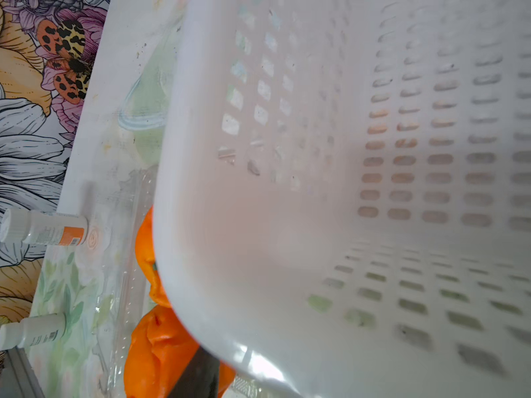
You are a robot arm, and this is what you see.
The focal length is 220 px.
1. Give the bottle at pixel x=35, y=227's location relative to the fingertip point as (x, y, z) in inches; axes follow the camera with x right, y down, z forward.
(-11.4, -1.1, 7.4)
